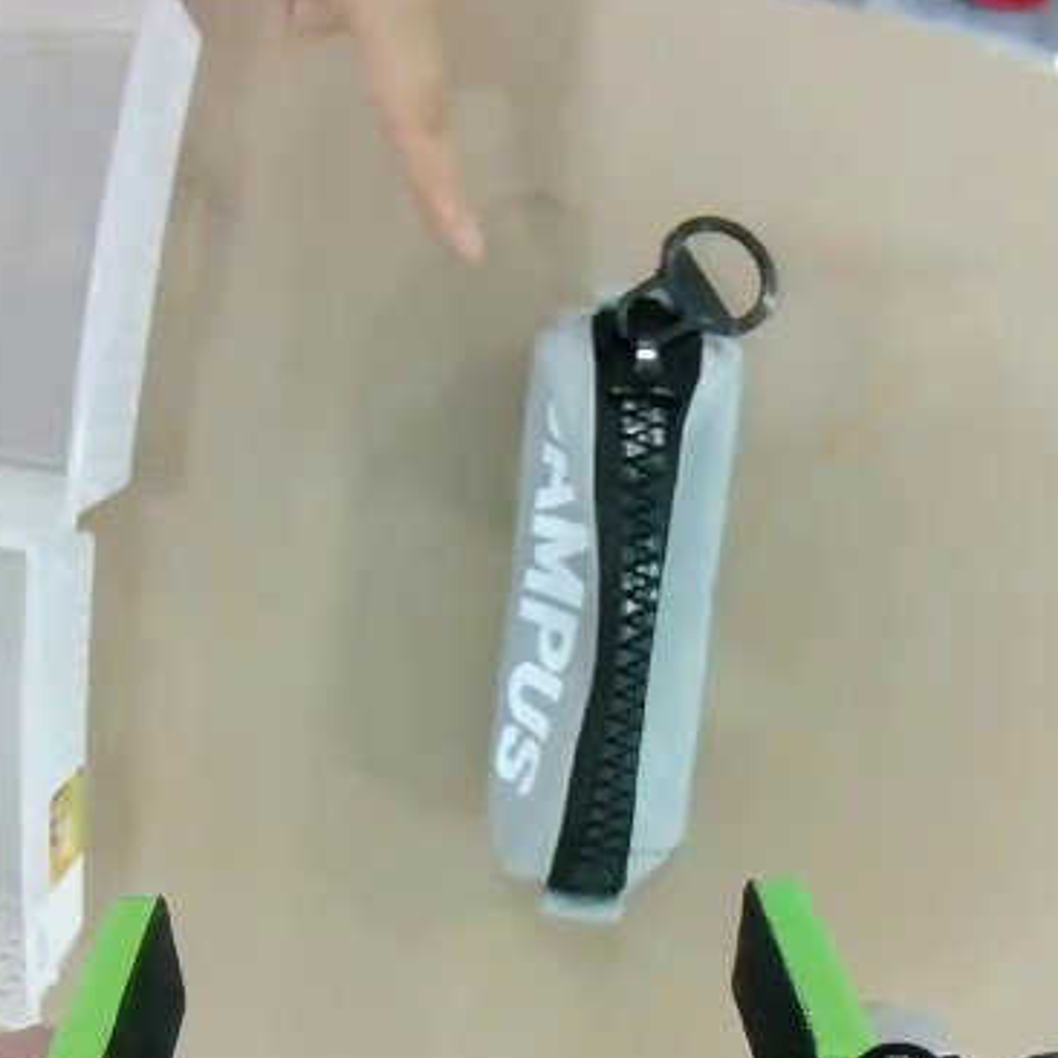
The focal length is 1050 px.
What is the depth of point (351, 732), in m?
0.432
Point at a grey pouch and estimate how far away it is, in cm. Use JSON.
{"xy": [637, 377], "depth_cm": 31.2}
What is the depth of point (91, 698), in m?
0.441
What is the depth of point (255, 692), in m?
0.433
